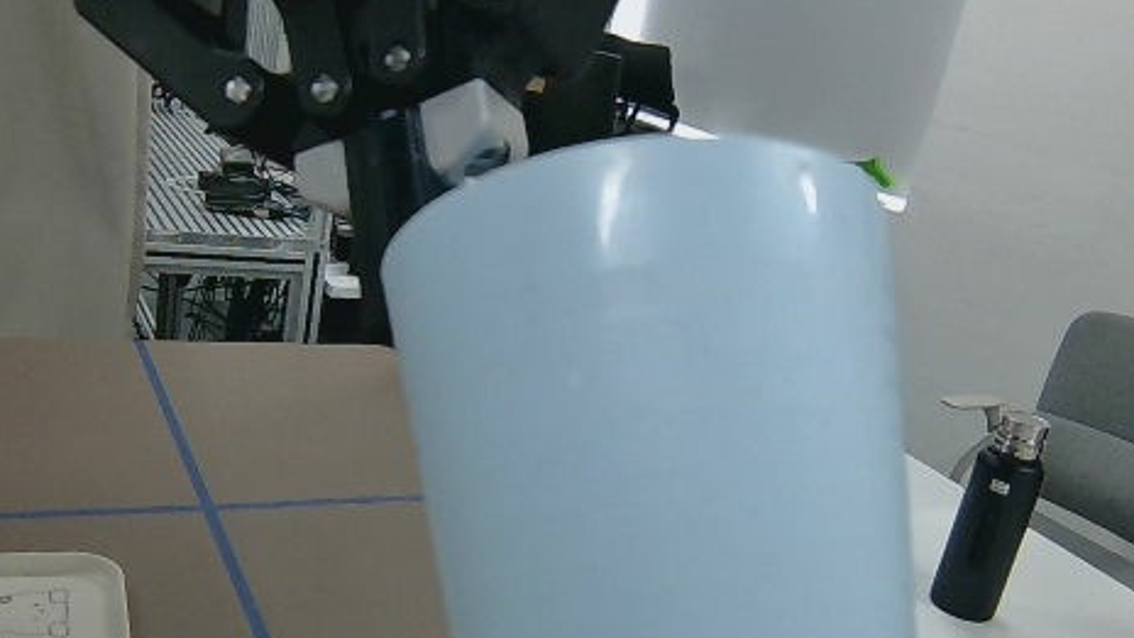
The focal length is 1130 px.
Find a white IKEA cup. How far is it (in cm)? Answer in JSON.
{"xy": [643, 326], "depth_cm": 18.2}
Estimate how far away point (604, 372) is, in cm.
18.3
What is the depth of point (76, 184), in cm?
168.4
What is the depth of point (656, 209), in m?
0.183
